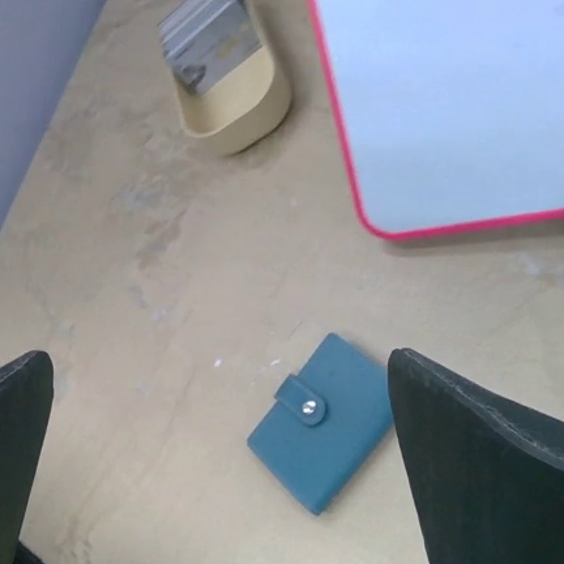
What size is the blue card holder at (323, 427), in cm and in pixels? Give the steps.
Physical span ≈ 10.6 cm
Edges: (277, 478), (374, 360)
Span in pixels = √((374 - 277)² + (478 - 360)²) = 153 px
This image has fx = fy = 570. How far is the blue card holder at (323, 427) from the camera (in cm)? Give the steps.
Distance = focal length × physical span / span in pixels = 570 × 10.6 / 153 = 39.5 cm
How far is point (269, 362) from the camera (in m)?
0.450
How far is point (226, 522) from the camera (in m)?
0.426
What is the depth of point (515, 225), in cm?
37.8
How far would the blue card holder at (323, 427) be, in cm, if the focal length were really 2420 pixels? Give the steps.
Distance = focal length × physical span / span in pixels = 2420 × 10.6 / 153 = 167.7 cm
